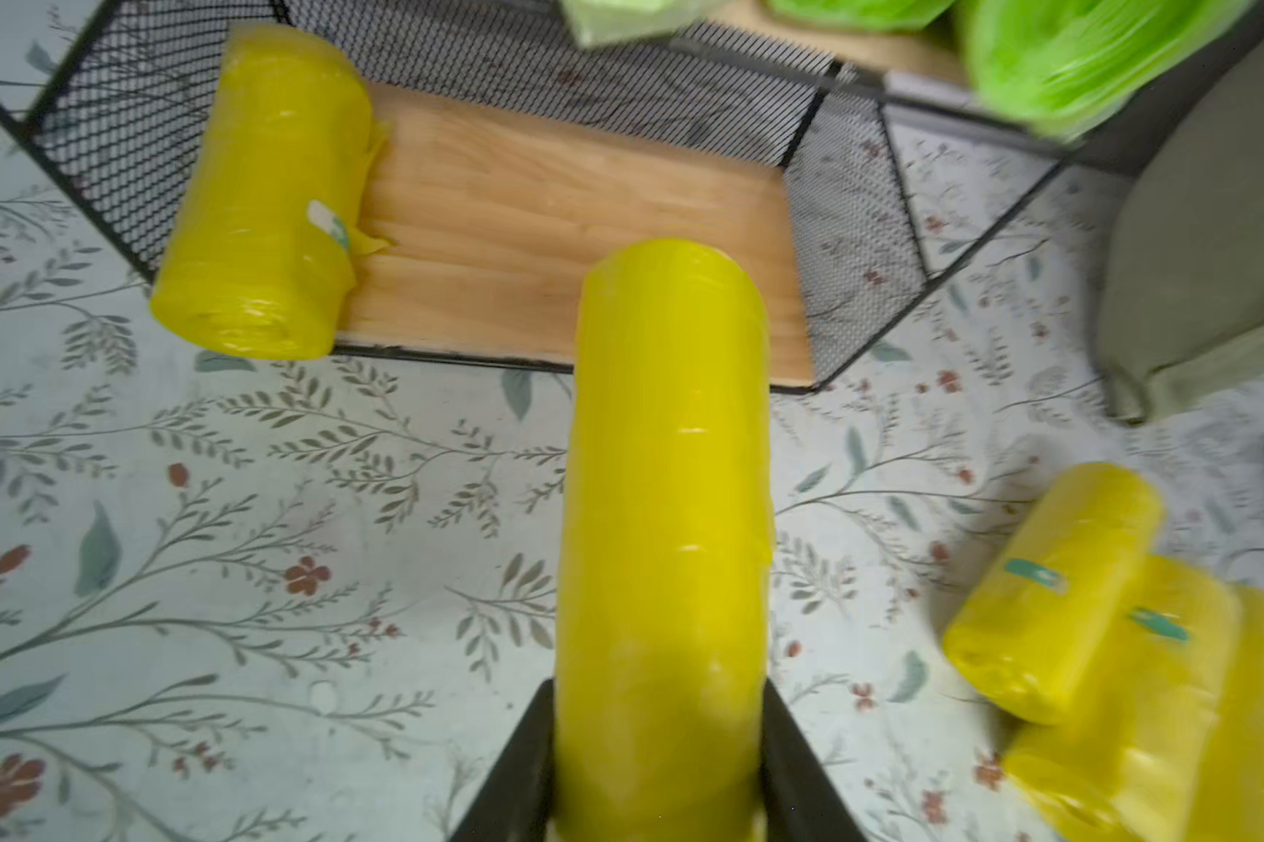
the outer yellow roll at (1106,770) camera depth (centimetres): 19
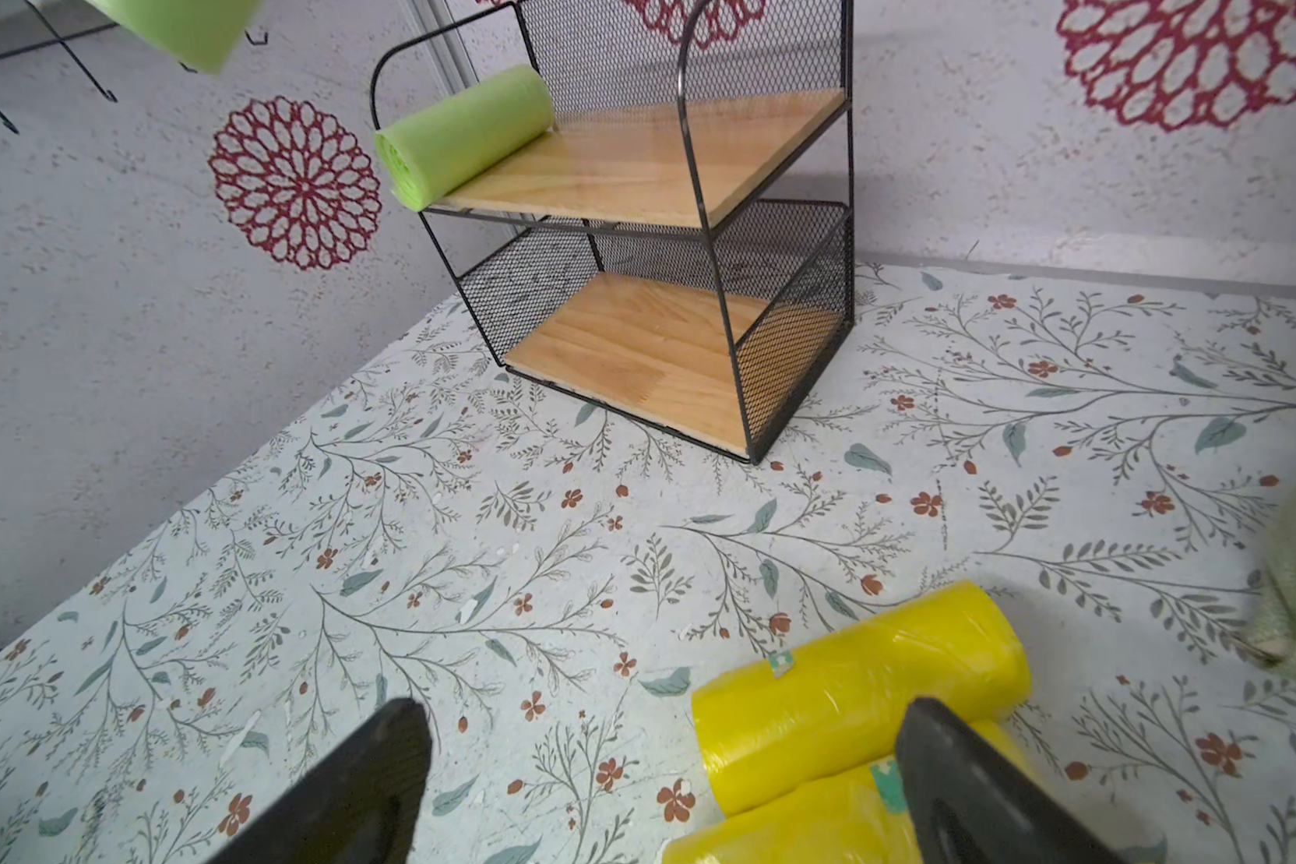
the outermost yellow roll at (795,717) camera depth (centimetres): 21
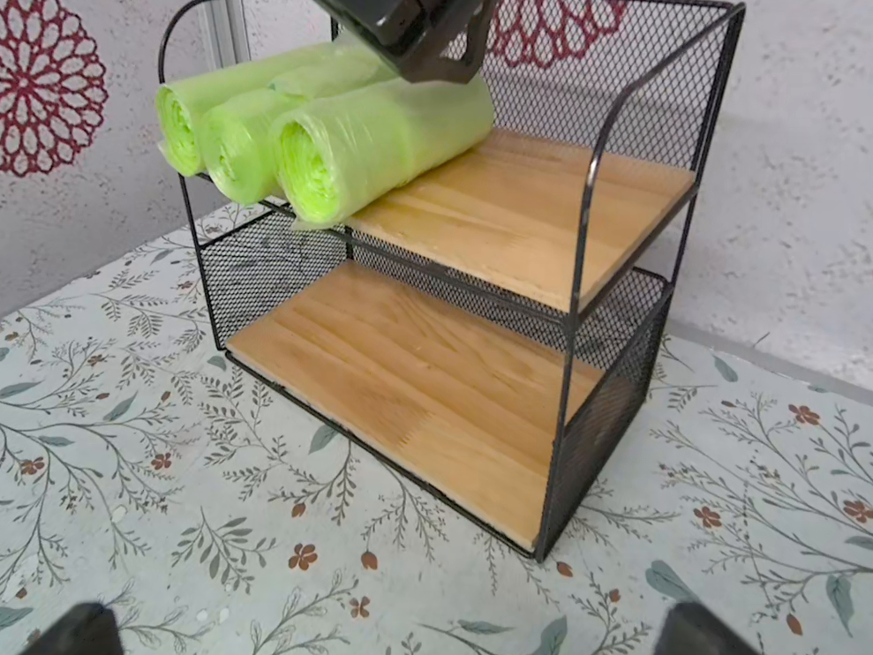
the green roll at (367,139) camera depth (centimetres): 30
